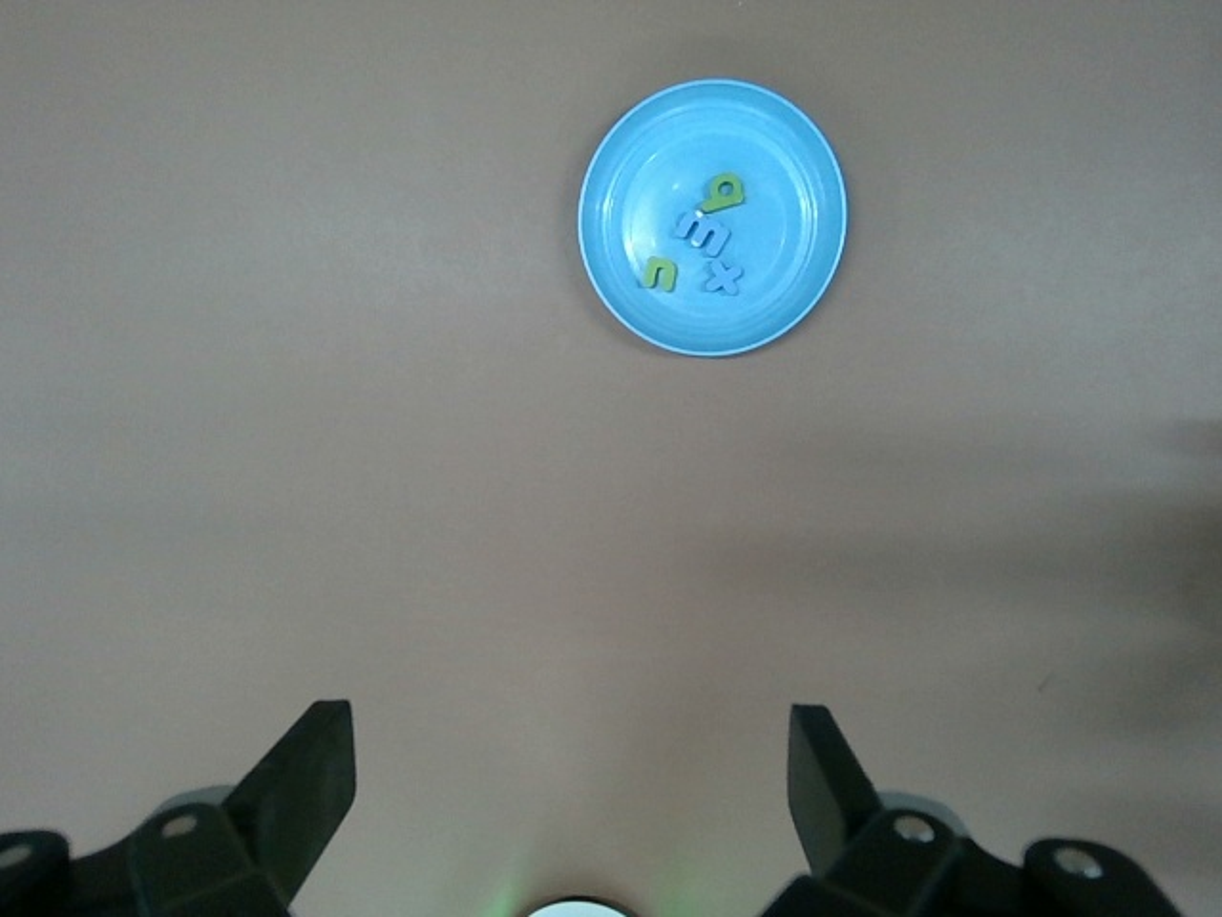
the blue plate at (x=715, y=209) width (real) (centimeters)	19.7
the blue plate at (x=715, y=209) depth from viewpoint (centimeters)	56.4
